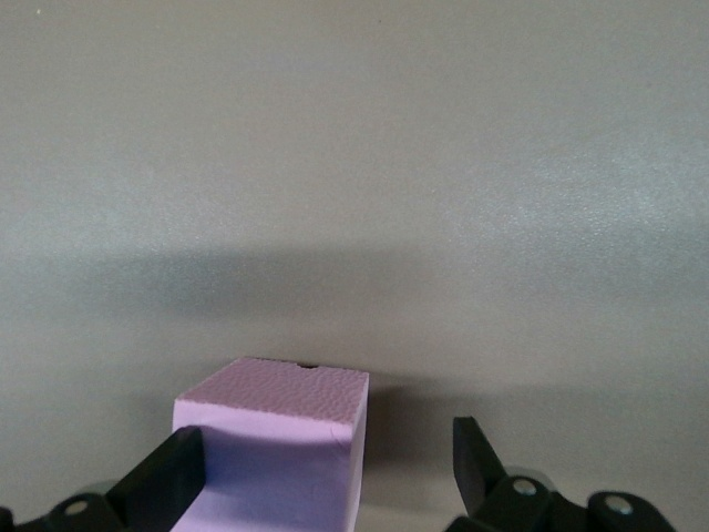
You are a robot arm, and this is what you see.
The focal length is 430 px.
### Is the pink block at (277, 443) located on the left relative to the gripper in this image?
yep

